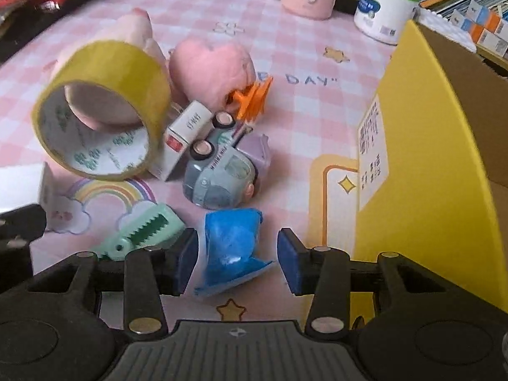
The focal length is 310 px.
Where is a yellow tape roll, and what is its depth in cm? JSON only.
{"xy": [114, 66], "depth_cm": 16.0}
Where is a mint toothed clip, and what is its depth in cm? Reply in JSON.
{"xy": [158, 226], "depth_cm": 17.6}
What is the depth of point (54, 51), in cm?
31.4
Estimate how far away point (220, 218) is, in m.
0.17
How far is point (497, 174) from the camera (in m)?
0.25
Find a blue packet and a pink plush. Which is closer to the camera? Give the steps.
Blue packet: at (231, 231), depth ≈ 16.0 cm
Pink plush: at (204, 72), depth ≈ 22.8 cm
Depths: 16.0 < 22.8
Answer: blue packet
